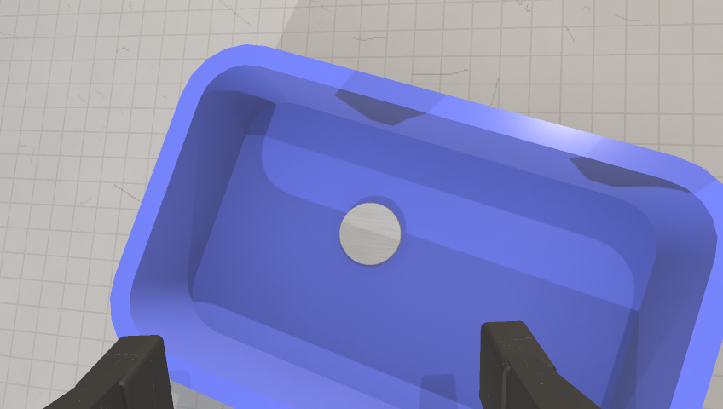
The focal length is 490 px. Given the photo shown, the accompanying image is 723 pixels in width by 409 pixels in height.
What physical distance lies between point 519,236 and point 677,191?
0.156 ft

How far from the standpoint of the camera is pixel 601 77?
0.164 meters

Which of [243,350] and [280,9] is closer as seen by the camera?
[243,350]

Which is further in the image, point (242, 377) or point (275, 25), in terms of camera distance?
point (275, 25)

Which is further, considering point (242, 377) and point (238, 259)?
point (238, 259)

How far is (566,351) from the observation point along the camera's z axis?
153mm

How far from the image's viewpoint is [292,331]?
0.170m

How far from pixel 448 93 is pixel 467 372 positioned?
0.312ft

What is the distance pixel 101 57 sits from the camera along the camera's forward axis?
0.201 metres

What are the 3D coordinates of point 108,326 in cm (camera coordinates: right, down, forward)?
(-9.6, 4.7, 18.6)

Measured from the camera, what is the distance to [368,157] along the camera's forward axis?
0.564 feet

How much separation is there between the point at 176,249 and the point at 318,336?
0.056 metres

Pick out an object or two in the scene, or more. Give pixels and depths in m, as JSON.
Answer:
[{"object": "tray", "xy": [458, 265], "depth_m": 0.162}, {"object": "coin", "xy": [370, 233], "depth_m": 0.167}]

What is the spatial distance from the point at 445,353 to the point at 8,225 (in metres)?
0.181

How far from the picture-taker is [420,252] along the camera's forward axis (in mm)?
165

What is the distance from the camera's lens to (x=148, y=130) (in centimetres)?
19.3

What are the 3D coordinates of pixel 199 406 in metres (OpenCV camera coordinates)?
(-0.059, 0.073, 0.176)

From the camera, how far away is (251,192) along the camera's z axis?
0.586 feet
